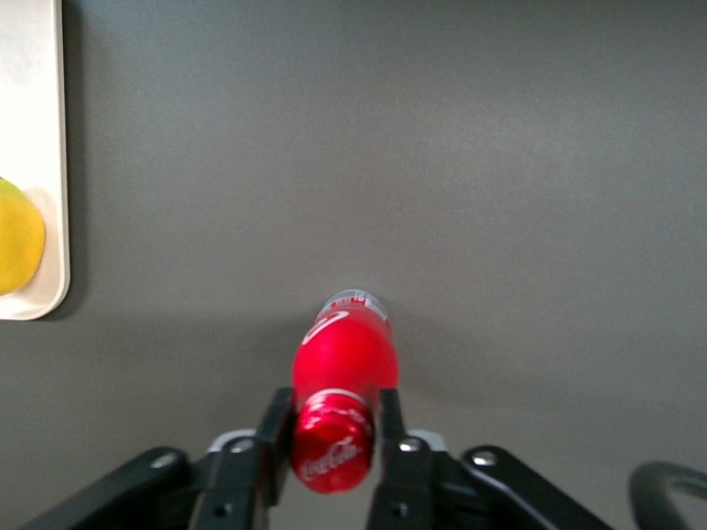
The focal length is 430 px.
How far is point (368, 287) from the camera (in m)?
0.309
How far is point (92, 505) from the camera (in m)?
0.087
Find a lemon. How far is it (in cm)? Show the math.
Pixel: (20, 218)
Edges: (22, 192), (22, 285)
Apparent size = 285 - 192 = 93 px
Physical size ≈ 6.6 cm
Depth = focal length × physical size / apparent size = 430 × 6.6 / 93 = 30.5 cm
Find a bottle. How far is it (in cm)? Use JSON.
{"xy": [345, 359], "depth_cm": 16.8}
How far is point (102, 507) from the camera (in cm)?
8.6
